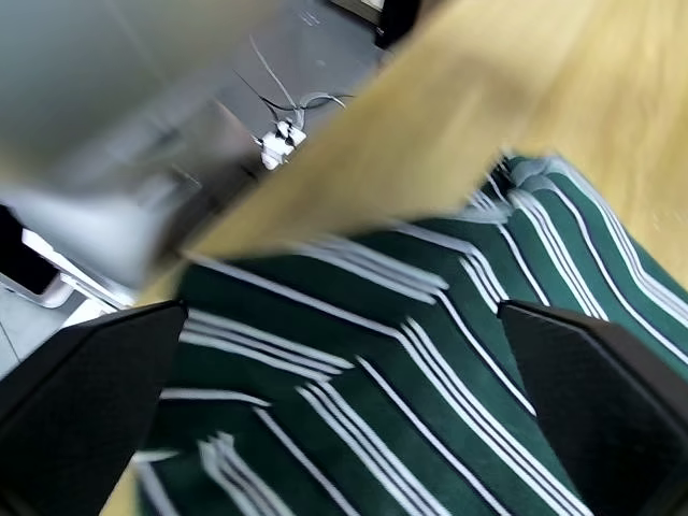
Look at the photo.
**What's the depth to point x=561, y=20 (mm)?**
299 millimetres

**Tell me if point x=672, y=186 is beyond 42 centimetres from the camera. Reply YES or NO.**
NO

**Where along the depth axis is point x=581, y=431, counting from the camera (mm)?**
64 millimetres

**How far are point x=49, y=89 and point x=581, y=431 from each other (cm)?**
15.6 centimetres

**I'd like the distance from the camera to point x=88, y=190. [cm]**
12.1 centimetres

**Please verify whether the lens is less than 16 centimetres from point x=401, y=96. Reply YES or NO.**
NO

